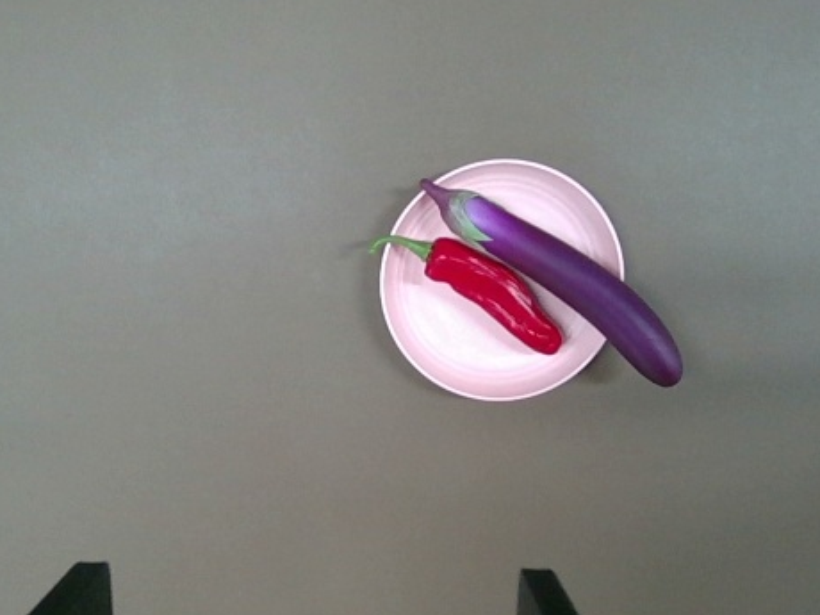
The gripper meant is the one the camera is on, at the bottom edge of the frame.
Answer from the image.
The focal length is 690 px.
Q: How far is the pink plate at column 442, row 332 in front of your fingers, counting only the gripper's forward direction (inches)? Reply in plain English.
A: For the fingertips to be even with the pink plate at column 442, row 332, the arm must advance 17.1in.
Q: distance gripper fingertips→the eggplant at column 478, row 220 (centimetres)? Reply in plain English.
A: The distance from the fingertips to the eggplant at column 478, row 220 is 41.5cm.
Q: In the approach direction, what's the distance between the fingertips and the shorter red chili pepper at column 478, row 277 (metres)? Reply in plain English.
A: The shorter red chili pepper at column 478, row 277 lies ahead of the gripper tips, along the gripper axis, by 0.401m.
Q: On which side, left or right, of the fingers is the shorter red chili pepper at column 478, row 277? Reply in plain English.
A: The shorter red chili pepper at column 478, row 277 is positioned to the gripper's right.
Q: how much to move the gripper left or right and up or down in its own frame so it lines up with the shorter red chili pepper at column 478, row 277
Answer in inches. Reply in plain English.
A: Aligning the claw with the shorter red chili pepper at column 478, row 277 in the end effector's frame takes 4.2in right and 3.3in up.
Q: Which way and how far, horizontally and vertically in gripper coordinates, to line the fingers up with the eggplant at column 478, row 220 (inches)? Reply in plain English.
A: The in-plane displacement from the gripper axis to the eggplant at column 478, row 220 amounts to 4.0in right and 5.0in up.
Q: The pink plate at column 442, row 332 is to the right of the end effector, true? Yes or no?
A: Yes
